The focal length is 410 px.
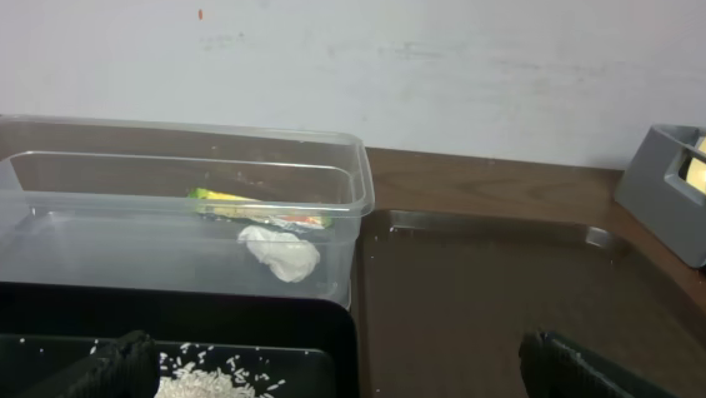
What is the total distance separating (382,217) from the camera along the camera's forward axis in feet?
1.42

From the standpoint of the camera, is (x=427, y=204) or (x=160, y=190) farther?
(x=427, y=204)

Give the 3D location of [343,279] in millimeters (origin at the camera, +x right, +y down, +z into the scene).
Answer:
(-8, 62, 309)

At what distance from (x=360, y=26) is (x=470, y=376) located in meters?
0.43

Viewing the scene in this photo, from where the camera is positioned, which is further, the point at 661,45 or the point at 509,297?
the point at 661,45

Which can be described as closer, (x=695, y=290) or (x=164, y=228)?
(x=164, y=228)

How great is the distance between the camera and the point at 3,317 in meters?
0.27

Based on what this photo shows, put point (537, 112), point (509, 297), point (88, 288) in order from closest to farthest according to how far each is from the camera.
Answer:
point (88, 288) < point (509, 297) < point (537, 112)

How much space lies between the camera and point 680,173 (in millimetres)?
466

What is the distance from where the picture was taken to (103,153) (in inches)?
14.78

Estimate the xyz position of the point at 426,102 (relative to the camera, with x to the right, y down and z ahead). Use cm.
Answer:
(10.3, -13.7, 58.0)

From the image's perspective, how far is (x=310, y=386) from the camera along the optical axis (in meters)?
0.26

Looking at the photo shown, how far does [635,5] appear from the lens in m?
0.53

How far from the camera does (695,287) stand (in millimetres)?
400

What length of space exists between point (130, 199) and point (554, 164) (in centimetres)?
58.5

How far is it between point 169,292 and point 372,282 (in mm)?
167

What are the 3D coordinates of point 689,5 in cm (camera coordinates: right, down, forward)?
(42.5, -24.4, 53.1)

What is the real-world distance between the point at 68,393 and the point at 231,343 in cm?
23.1

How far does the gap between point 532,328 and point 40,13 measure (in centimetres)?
68.2

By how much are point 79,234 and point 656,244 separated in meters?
0.56

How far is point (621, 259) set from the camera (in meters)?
0.42

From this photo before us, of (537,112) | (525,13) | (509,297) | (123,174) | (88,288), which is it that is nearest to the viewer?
(88,288)

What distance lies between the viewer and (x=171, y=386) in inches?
9.86
